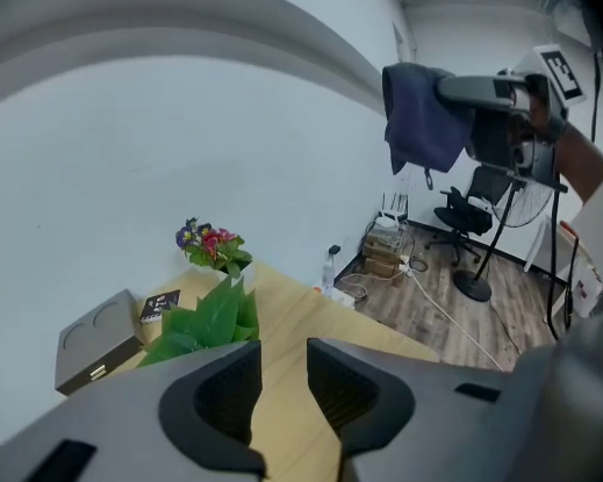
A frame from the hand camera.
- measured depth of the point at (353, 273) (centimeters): 158.3
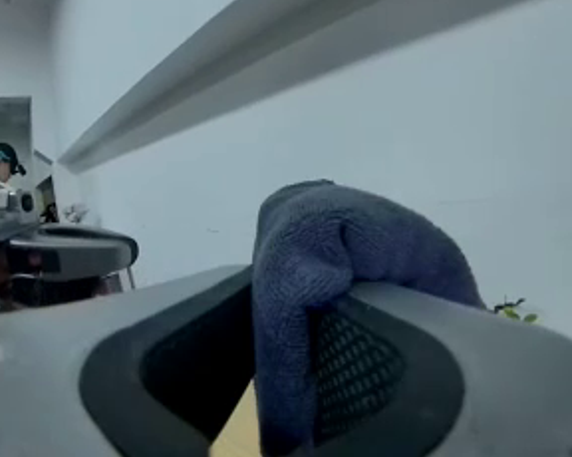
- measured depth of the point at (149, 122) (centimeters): 113.1
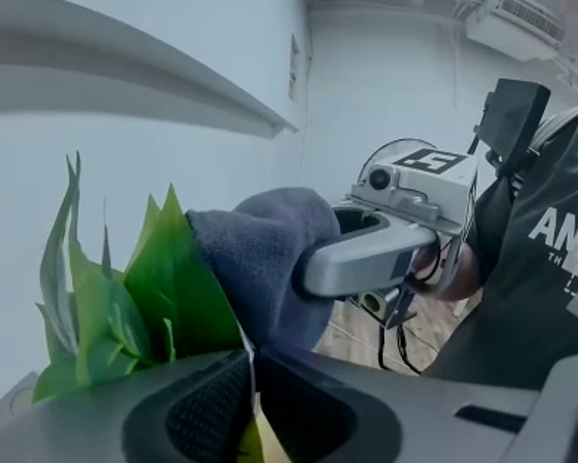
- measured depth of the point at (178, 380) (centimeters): 6.2
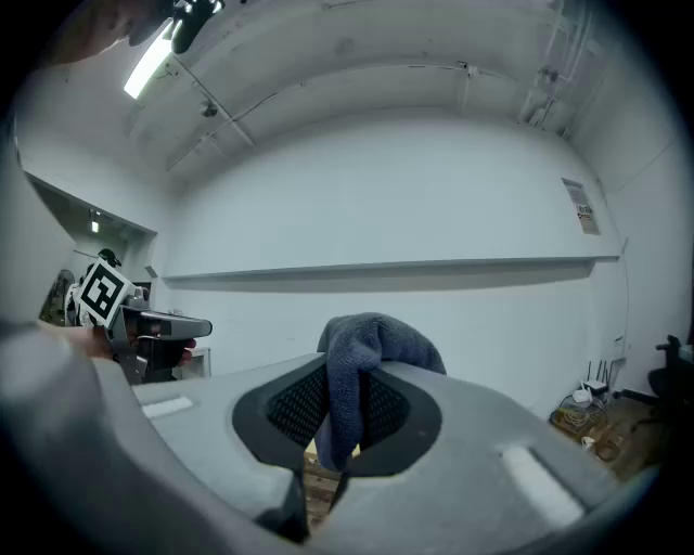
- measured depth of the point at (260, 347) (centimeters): 121.6
